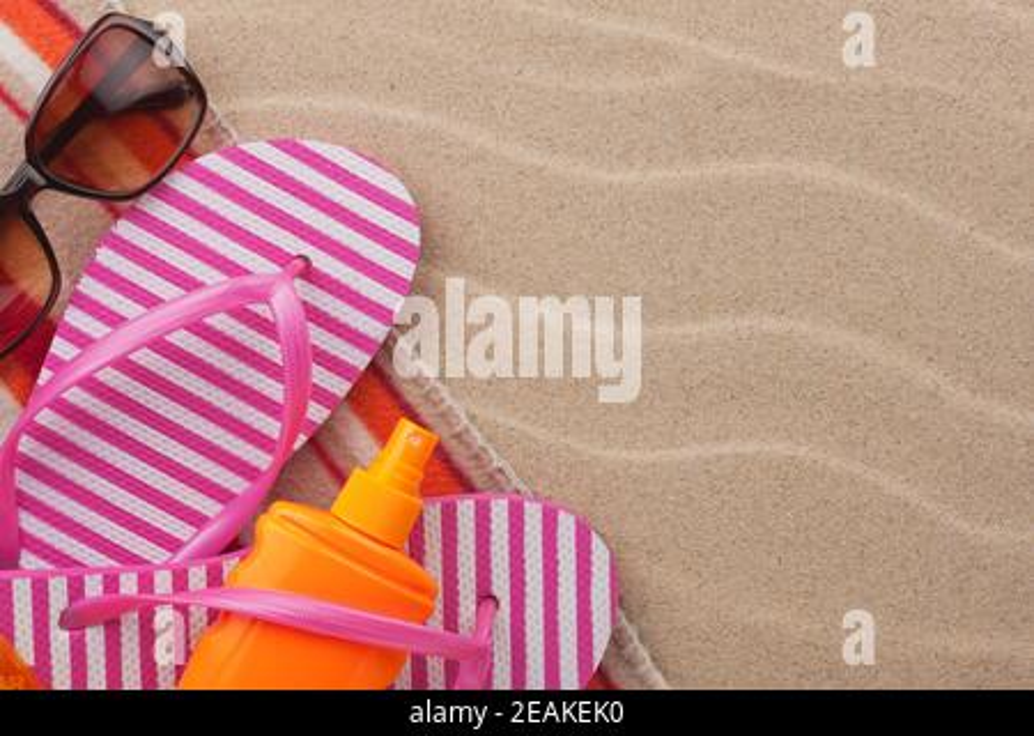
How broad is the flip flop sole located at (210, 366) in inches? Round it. Roughly 4 inches.
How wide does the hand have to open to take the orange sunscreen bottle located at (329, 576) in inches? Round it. Roughly 2 inches.
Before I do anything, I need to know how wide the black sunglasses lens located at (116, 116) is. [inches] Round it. Roughly 2 inches.
